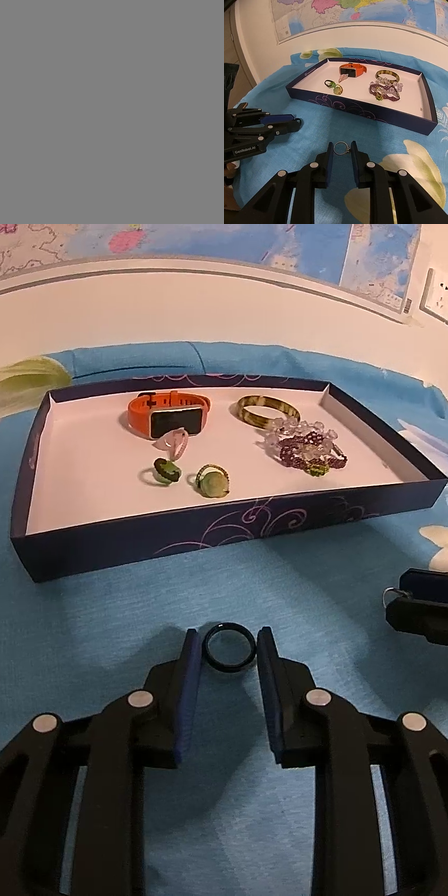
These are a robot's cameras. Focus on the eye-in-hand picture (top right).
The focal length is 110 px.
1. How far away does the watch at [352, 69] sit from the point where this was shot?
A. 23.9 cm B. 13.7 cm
A.
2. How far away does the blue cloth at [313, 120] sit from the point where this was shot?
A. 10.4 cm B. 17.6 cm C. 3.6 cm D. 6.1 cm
B.
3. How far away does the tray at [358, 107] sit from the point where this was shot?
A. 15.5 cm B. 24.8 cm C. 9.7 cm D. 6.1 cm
A.
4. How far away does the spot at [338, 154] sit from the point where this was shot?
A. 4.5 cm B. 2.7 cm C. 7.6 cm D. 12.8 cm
D.
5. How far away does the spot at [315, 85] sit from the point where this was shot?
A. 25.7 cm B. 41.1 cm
A.
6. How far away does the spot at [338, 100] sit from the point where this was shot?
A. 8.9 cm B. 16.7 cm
B.
